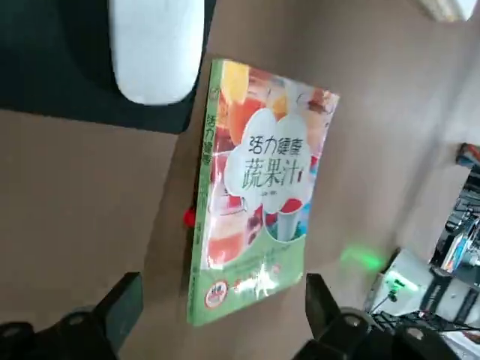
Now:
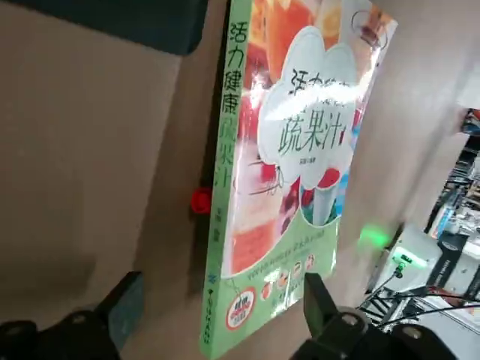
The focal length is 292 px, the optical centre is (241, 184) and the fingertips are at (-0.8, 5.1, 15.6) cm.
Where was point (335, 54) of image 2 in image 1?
[286, 122]
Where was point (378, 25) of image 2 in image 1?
[322, 99]
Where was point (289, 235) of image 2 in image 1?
[255, 246]
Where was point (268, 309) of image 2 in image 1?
[239, 298]
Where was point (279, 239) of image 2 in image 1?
[247, 248]
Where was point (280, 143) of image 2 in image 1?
[243, 182]
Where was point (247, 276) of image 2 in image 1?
[221, 271]
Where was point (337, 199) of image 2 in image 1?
[301, 222]
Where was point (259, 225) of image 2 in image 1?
[229, 236]
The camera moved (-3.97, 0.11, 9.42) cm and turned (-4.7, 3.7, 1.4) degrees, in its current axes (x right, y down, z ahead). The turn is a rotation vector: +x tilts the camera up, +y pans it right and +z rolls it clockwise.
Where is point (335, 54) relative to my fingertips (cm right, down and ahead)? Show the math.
Same point in image 1: (286, 122)
Lens distortion: small
Corrected for the turn = (286, 122) rotated by (4.7, -3.7, -1.4) degrees = (266, 96)
Parallax in x = 266 − 335 = -69 px
Pixels from centre = 266 − 241 = 25 px
Depth = (focal length × move right − pixels from centre × move ahead) ÷ parallax = (292 × (-3.97) − 25 × 9.42) ÷ (-69) = (-1159.24 − 235.5) ÷ (-69) = -1394.74 ÷ (-69) = 20.2 cm
Right of the camera = (x − centre x) × depth ÷ focal length = (335 − 241) × 20.2 ÷ 292 = 6.5 cm
Down from the camera = (y − centre y) × depth ÷ focal length = (54 − 184) × 20.2 ÷ 292 = -9.0 cm
From the fingertips = (right, down, depth) − fingertips = (6.5, -9.0, 20.2) − (-0.8, 5.1, 15.6) = (7.3, -14.1, 4.6) cm
Between the fingers? no
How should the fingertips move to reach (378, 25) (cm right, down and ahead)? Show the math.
Same point in image 1: (322, 99)
Lens distortion: small
Corrected for the turn = (322, 99) rotated by (4.7, -3.7, -1.4) degrees = (302, 72)
Parallax in x = 302 − 378 = -76 px
Pixels from centre = 302 − 241 = 61 px
Depth = (focal length × move right − pixels from centre × move ahead) ÷ parallax = (292 × (-3.97) − 61 × 9.42) ÷ (-76) = (-1159.24 − 574.62) ÷ (-76) = -1733.86 ÷ (-76) = 22.8 cm
Right of the camera ≈ 10.9 cm
Down from the camera ≈ -12.5 cm
From the fingertips = (right, down, depth) − fingertips = (10.9, -12.5, 22.8) − (-0.8, 5.1, 15.6) = (11.7, -17.6, 7.2) cm
Between the fingers? no
